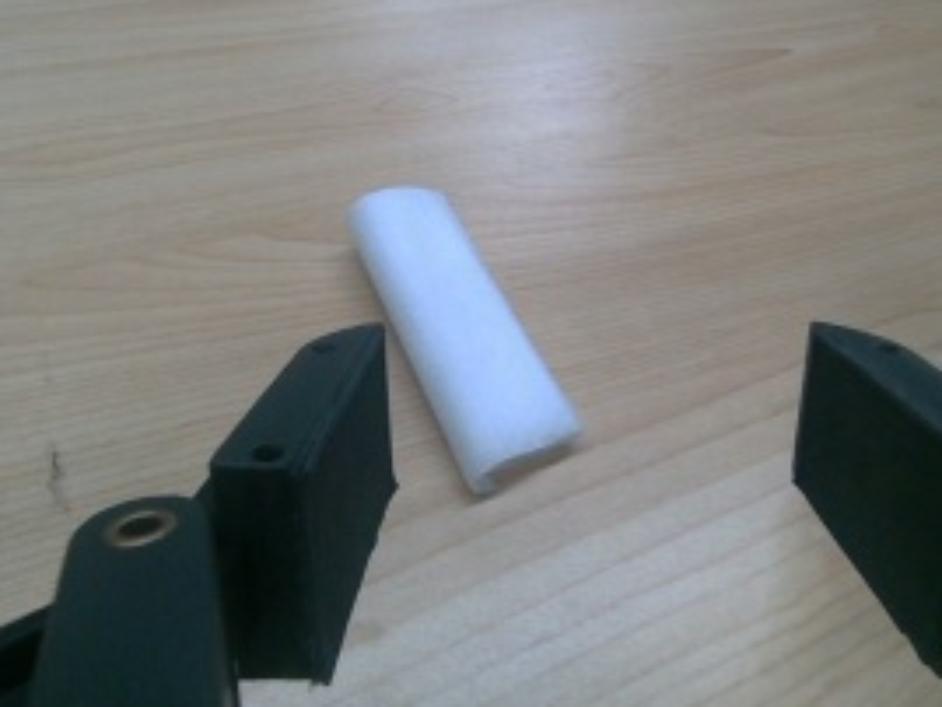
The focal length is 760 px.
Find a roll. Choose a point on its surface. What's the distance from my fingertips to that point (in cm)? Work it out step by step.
Where the fingertips would meet: at (583, 386), depth ≈ 11.4 cm
Roll: at (463, 337), depth ≈ 19.6 cm
Ahead = object depth - fingertip depth = 19.6 - 11.4 = 8.2 cm
Right of the fingertips ≈ -2.4 cm
Down from the fingertips ≈ -0.7 cm
Straight-line distance = sqrt(ahead^2 + right^2 + down^2) = sqrt(8.2^2 + (-2.4)^2 + (-0.7)^2) = 8.6 cm
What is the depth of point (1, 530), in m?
0.164
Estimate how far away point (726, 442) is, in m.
0.210
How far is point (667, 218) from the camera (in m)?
0.265
